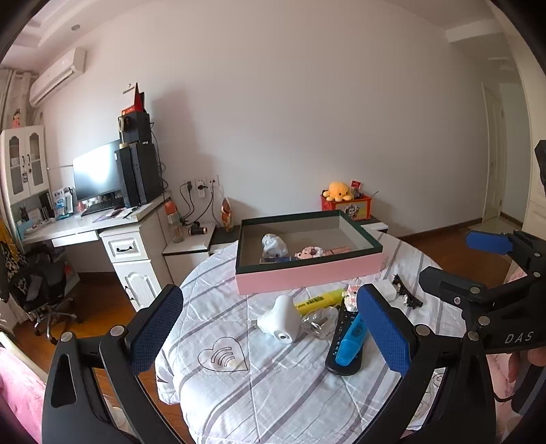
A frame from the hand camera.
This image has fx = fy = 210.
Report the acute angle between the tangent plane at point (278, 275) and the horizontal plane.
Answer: Roughly 87 degrees
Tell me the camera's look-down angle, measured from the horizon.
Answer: Roughly 21 degrees
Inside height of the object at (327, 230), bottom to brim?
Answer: Roughly 4.9 cm
